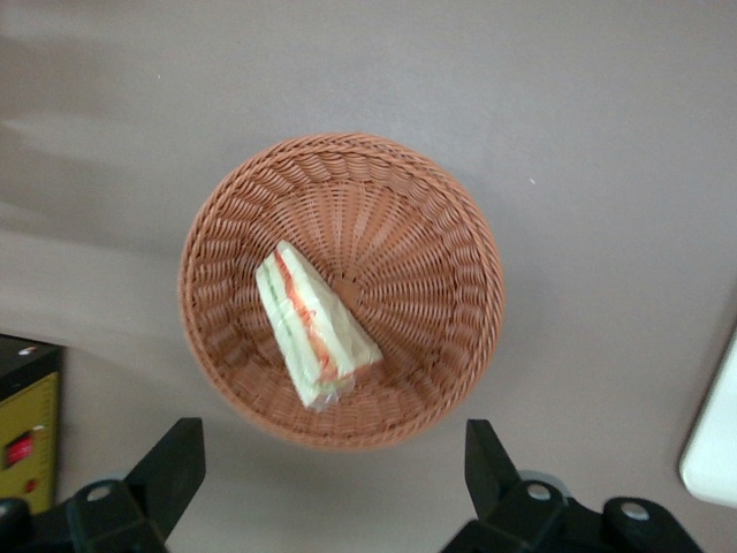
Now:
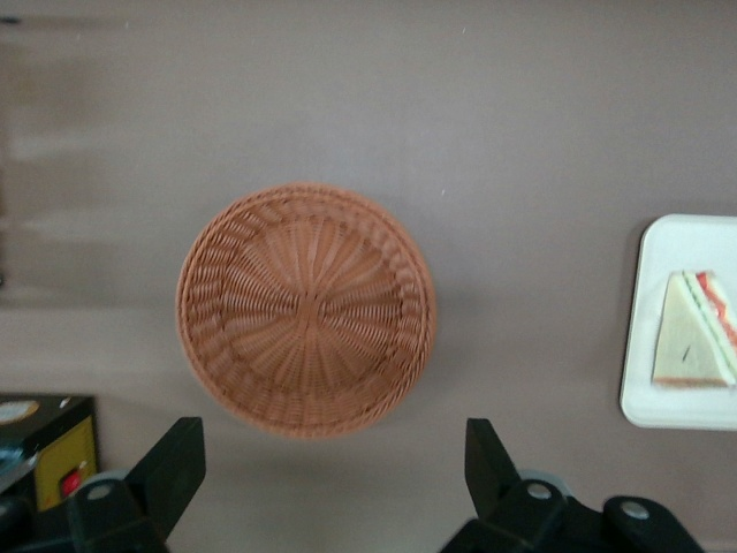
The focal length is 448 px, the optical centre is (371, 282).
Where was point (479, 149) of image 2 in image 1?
[589, 136]
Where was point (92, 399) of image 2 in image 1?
[61, 351]
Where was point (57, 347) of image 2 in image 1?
[27, 281]
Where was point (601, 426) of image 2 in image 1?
[651, 488]
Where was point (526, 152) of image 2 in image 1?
[645, 151]
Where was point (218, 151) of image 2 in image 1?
[265, 76]
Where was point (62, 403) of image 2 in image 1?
[23, 352]
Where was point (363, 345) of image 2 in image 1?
[398, 347]
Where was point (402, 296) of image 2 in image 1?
[458, 298]
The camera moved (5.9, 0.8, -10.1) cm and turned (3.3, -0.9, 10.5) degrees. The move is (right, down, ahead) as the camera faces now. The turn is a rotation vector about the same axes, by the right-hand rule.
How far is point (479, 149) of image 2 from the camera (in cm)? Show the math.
Same point in image 1: (589, 136)
Lens distortion: small
With the camera's turn undone = (589, 136) rotated by (-3.3, 0.9, -10.5) degrees = (566, 126)
Parallax in x = 566 - 479 = 87 px
Pixels from centre = 566 - 371 = 195 px
Depth = (focal length × move right - pixels from centre × move ahead) / parallax = (448 × 5.9 - 195 × (-10.1)) / 87 = (2643.2 - (-1969.5)) / 87 = 4612.7 / 87 = 53.0 cm
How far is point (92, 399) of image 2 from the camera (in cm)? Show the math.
Same point in image 1: (61, 351)
Lens distortion: small
With the camera's turn undone = (61, 351) rotated by (-3.3, 0.9, -10.5) degrees = (87, 432)
Parallax in y = 432 - 399 = 33 px
Pixels from centre = 432 - 282 = 150 px
Depth = (focal length × move down - pixels from centre × move ahead) / parallax = (448 × 0.8 - 150 × (-10.1)) / 33 = (358.4 - (-1515)) / 33 = 1873.4 / 33 = 56.8 cm
